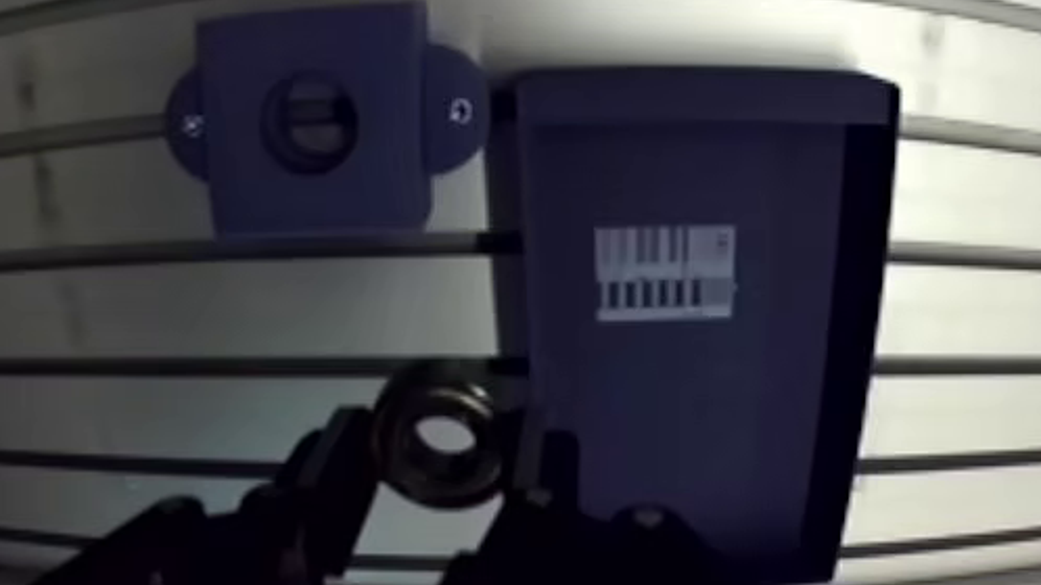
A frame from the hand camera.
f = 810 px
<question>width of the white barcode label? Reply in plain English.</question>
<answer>Around 3 cm, I'd say.</answer>
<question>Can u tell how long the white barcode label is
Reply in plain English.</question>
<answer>That's around 5 cm.</answer>
